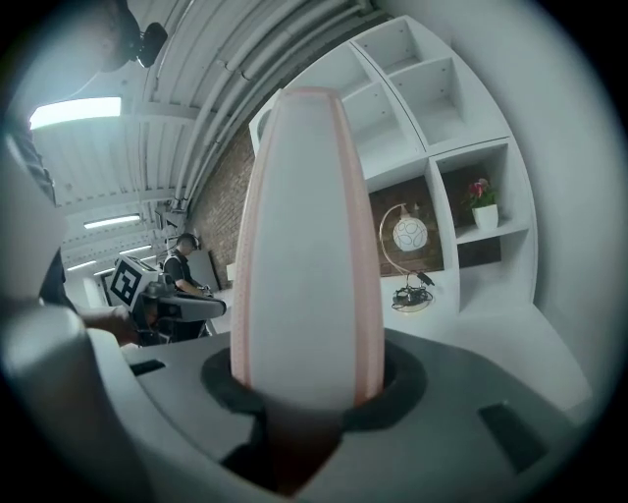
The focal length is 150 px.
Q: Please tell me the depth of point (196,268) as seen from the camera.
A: ~199.0 centimeters.
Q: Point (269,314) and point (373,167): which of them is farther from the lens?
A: Point (373,167).
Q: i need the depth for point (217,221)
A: ~186.0 centimeters.
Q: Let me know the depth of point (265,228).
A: ~6.8 centimeters.
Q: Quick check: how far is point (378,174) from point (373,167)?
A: ~25.6 centimeters.
